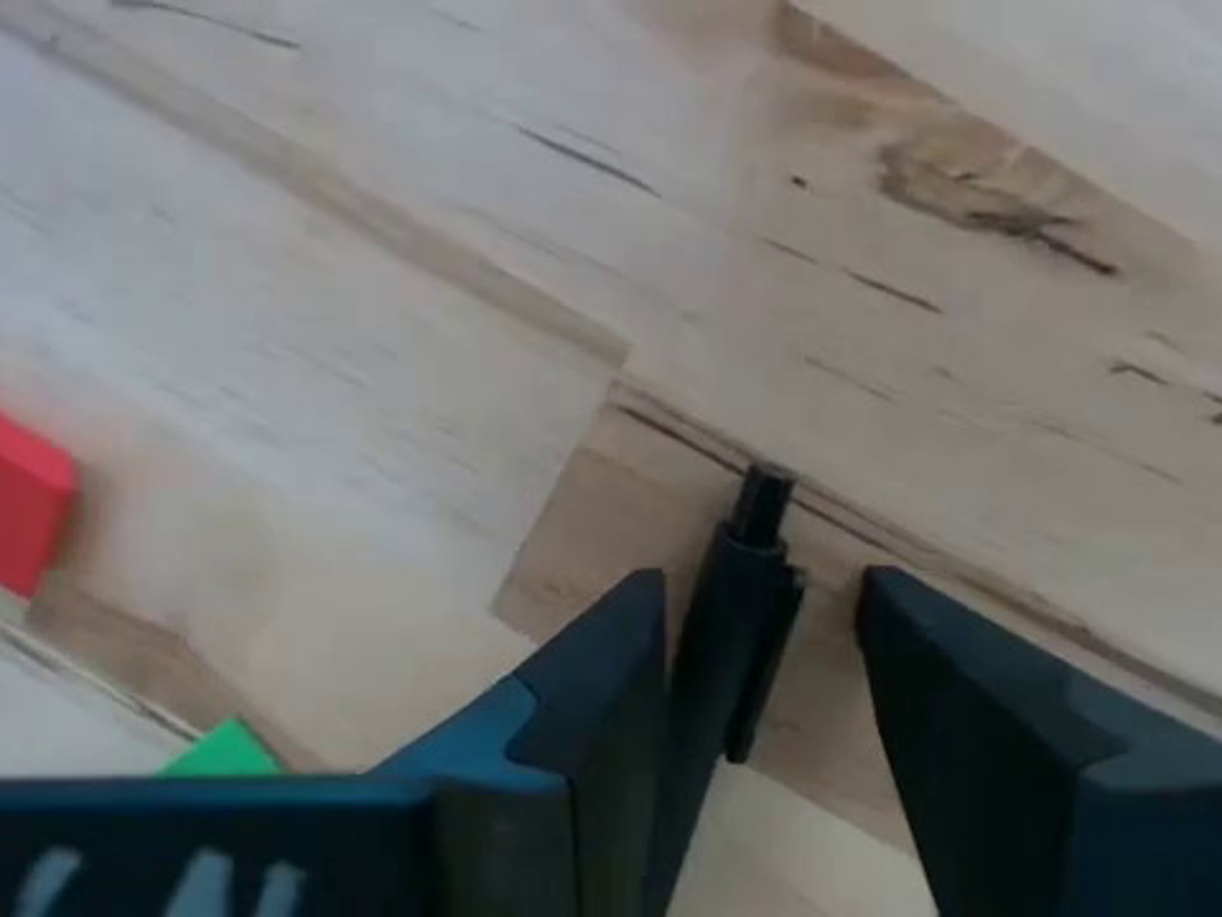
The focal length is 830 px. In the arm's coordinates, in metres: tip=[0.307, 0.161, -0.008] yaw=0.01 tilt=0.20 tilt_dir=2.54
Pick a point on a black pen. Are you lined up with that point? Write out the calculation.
Black pen: pixel (744, 612)
Where the gripper would land: (779, 601)
Offset right in the picture ≈ -0.004 m
Offset up in the picture ≈ 0.000 m
Picture right, in the arm's axes = (cos(yaw), sin(yaw)) = (cos(0.01), sin(0.01)) = (1.000, 0.010)
Picture up, in the arm's axes = (-sin(yaw), cos(yaw)) = (-0.010, 1.000)
Move = offset right × picture right + offset up × picture up = -0.004 × (1.000, 0.010) + 0.000 × (-0.010, 1.000) = (-0.004, 0.000) m
Goal = tip + move = (0.307, 0.161) + (-0.004, 0.000) = (0.303, 0.161) m
Length of the move = √((-0.004)² + 0.000²) = 0.004 m
Lined up (within 0.02 m)? 0.004 < 0.02, so yes
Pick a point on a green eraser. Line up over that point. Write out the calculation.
Green eraser: pixel (225, 750)
Where the gripper would land: (779, 601)
Offset right in the picture ≈ -0.082 m
Offset up in the picture ≈ -0.028 m
Picture right, in the arm's axes = (cos(yaw), sin(yaw)) = (cos(0.01), sin(0.01)) = (1.000, 0.010)
Picture up, in the arm's axes = (-sin(yaw), cos(yaw)) = (-0.010, 1.000)
Move = offset right × picture right + offset up × picture up = -0.082 × (1.000, 0.010) + (-0.028) × (-0.010, 1.000) = (-0.082, -0.029) m
Goal = tip + move = (0.307, 0.161) + (-0.082, -0.029) = (0.225, 0.132) m
Length of the move = √((-0.082)² + (-0.029)²) = 0.087 m
Lined up to begin with (within 0.02 m)? 0.087 ≥ 0.02, so no
